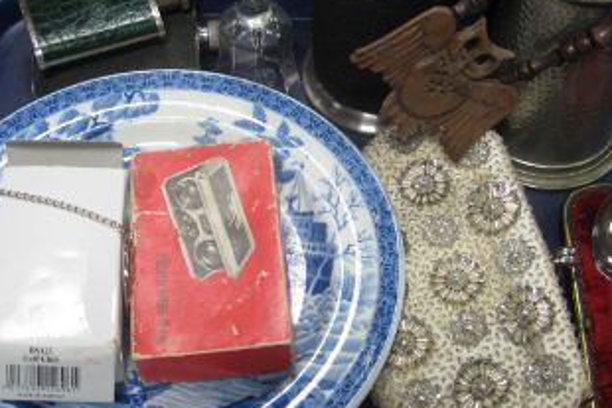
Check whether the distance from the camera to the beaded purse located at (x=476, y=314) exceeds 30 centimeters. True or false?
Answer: True.
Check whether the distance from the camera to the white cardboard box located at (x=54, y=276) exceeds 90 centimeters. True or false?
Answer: False.
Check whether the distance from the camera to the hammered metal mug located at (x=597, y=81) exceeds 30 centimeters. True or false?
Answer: True.
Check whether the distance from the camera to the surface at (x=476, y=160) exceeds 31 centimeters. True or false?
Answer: True.
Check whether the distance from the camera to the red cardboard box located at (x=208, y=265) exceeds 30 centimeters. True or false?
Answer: True.
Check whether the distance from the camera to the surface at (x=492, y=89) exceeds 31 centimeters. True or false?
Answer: True.
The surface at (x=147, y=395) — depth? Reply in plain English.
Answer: 64.0 centimeters.
